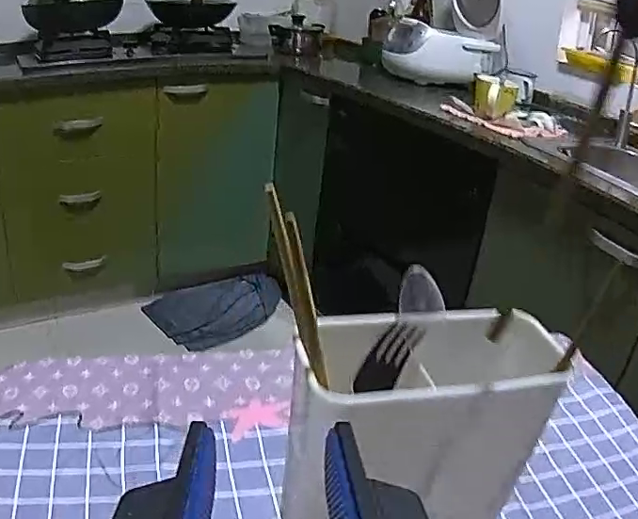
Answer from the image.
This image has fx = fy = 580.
Determine the additional camera distance of the point at column 176, row 302 over the point at column 567, row 435.
A: 2.7 metres
B: 1.4 metres
-> B: 1.4 metres
Determine the additional camera distance of the point at column 254, row 19 over the point at column 309, row 350.
A: 1.8 metres
B: 0.7 metres
C: 1.1 metres
-> A: 1.8 metres
Determine the additional camera distance of the point at column 128, row 139 over the point at column 481, row 124.
A: 0.3 metres
B: 0.4 metres
C: 0.6 metres
D: 0.9 metres
-> B: 0.4 metres
If you measured straight from the point at column 481, row 124 to the point at column 254, row 19 with a ruler, what would you get?
A: 1.2 metres
B: 0.6 metres
C: 0.9 metres
-> A: 1.2 metres
At what distance from the camera does the point at column 5, row 211 appear?
A: 0.5 metres
B: 1.5 metres
C: 0.9 metres
-> B: 1.5 metres
need distance the point at column 309, row 350 to the point at column 567, row 435
A: 0.2 metres
B: 0.3 metres
-> B: 0.3 metres
